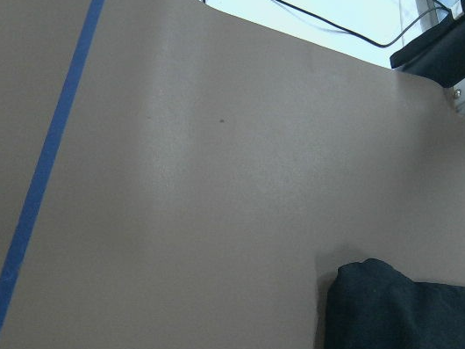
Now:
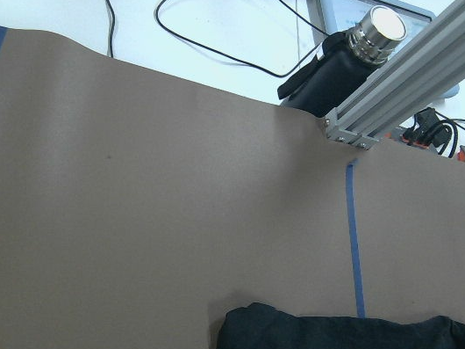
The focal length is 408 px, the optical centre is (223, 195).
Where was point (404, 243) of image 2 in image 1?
out of view
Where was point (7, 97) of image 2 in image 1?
[114, 49]
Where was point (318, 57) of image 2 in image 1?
[455, 16]
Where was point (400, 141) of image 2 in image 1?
out of view
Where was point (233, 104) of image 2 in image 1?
[352, 67]
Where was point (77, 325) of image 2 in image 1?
[193, 307]
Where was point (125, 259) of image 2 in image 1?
[241, 236]
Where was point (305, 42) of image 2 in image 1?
[408, 10]
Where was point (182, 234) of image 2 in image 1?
[302, 211]
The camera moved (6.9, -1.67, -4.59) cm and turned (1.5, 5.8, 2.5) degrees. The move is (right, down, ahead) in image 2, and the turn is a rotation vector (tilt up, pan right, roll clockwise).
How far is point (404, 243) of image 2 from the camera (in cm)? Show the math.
In image 1: out of view, so can't triangulate
Depth ≈ 48.9 cm
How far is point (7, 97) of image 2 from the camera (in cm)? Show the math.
In image 1: (114, 49)
Lens distortion: small
Without the rotation = (114, 49) rotated by (-1.5, -5.8, -2.5) degrees = (63, 62)
Parallax in x = 63 − 7 = 56 px
Pixels from centre = 63 − 223 = -160 px
Depth = (focal length × move right − pixels from centre × move ahead) / parallax = (408 × 6.9 − (-160) × (-4.59)) / 56 = (2815.2 − 734.4) / 56 = 2080.8 / 56 = 37.2 cm
